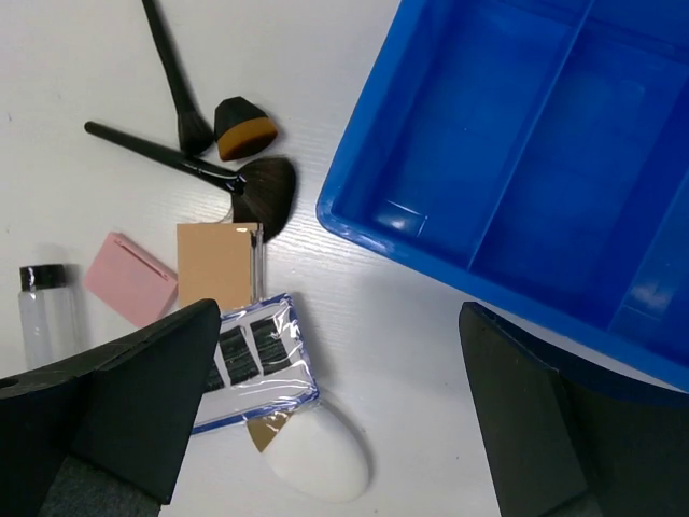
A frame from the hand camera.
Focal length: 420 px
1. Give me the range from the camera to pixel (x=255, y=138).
30.8 cm
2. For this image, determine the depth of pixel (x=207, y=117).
33.3 cm
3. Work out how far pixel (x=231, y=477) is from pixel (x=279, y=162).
25.2 cm
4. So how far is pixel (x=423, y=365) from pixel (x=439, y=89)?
19.9 cm
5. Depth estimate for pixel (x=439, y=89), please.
30.0 cm
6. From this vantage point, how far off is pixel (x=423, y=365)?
30.8 cm
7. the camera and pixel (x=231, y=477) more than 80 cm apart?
no
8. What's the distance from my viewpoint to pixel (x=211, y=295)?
32.7 cm
